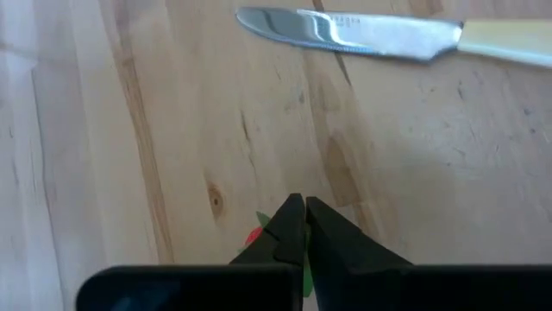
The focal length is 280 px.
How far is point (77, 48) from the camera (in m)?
0.206
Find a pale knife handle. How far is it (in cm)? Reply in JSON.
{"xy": [512, 40], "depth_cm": 9.6}
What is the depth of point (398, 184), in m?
0.113
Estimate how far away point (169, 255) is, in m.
0.156
